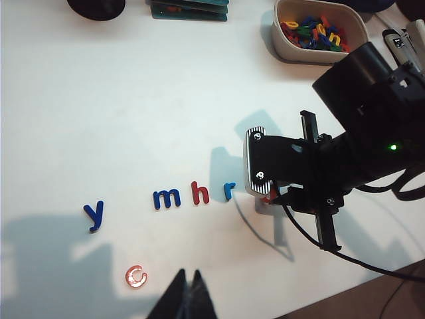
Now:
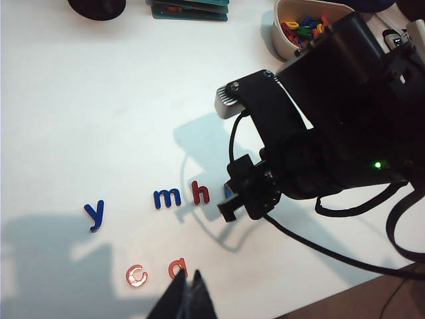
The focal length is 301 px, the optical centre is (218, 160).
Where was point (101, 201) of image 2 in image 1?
[101, 202]
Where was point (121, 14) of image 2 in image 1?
[121, 15]
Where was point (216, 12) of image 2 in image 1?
[215, 13]
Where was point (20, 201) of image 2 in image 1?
[20, 202]
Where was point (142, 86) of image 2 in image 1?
[142, 86]
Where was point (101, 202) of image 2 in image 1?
[100, 203]
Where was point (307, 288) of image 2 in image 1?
[306, 288]
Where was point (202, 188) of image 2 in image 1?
[201, 188]
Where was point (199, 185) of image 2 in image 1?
[199, 186]
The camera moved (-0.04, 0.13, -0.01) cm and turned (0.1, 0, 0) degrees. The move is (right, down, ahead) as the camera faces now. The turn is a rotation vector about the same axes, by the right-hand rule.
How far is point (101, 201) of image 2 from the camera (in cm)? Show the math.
Match in image 1: (101, 202)
Lens distortion: small
Without the rotation = (101, 202) rotated by (-0.1, 0, 0) degrees = (101, 203)
Shift in y = 203 - 201 = 2 px, too small to triangulate
Depth by eye: about 37.0 cm
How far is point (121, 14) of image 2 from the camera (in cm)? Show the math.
Match in image 1: (121, 15)
Lens distortion: small
Without the rotation = (121, 15) rotated by (-0.1, 0, 0) degrees = (121, 16)
Shift in y = 16 - 14 = 2 px, too small to triangulate
Depth by eye: about 47.2 cm
